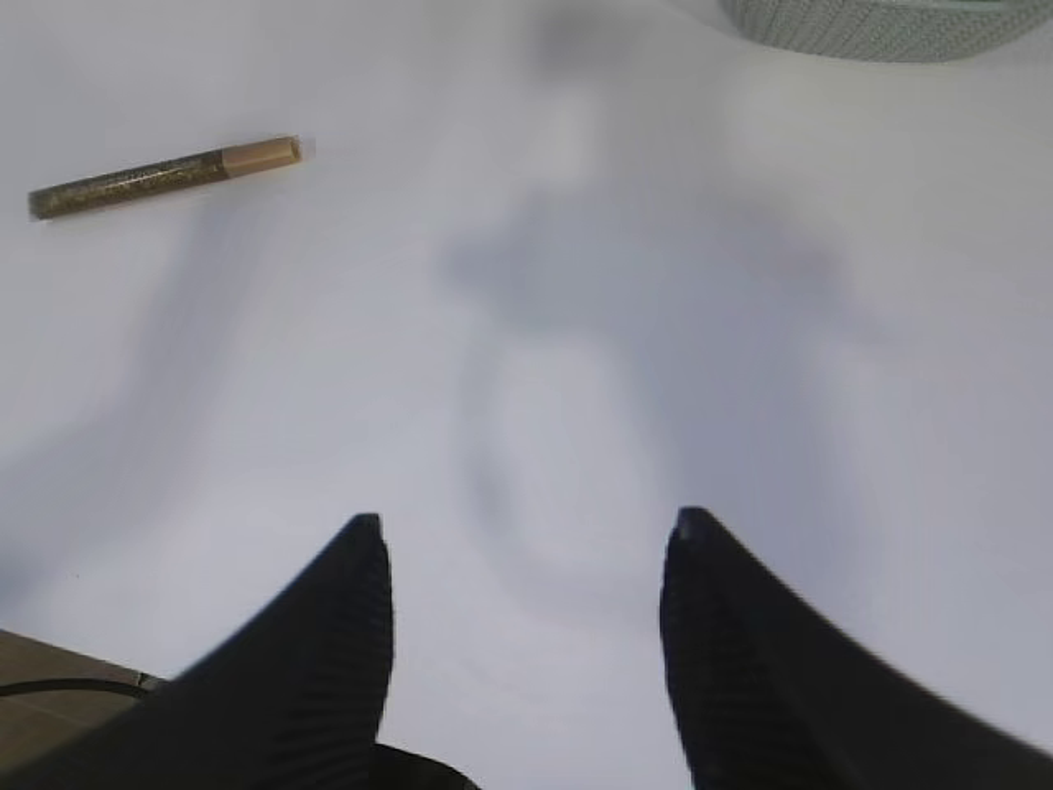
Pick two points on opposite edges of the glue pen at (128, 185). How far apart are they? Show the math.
True size: about 13.2 cm
Opposite edges: (28, 208), (301, 147)
Size in pixels = sqrt((301 - 28)^2 + (208 - 147)^2) = 280 px
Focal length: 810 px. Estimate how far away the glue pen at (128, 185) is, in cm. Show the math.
Depth = focal length * true size / size in pixels = 810 * 13.2 / 280 = 38.2 cm
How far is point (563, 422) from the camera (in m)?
0.362
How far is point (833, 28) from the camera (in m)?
0.328
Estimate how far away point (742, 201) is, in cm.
36.4
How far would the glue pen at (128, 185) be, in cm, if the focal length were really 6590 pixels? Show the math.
Depth = focal length * true size / size in pixels = 6590 * 13.2 / 280 = 310.7 cm
